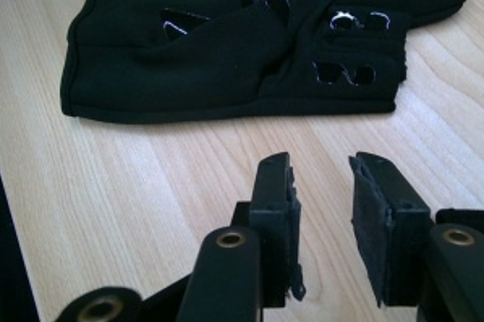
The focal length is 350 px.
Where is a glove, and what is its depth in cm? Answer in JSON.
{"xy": [277, 41], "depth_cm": 18.4}
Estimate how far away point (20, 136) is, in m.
0.202
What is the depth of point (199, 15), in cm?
19.2
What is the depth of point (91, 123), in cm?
19.8
